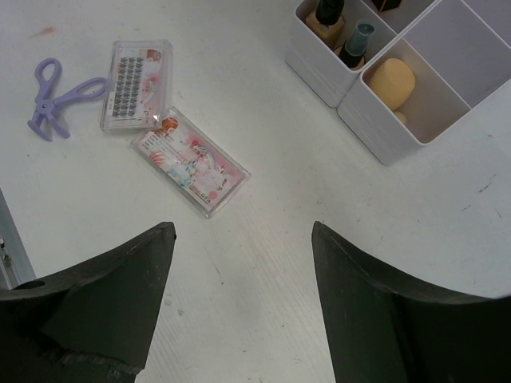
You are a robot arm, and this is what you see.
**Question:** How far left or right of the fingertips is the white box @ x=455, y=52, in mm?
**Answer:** right by 201 millimetres

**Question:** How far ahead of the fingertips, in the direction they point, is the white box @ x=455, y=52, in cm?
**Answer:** 22.1 centimetres

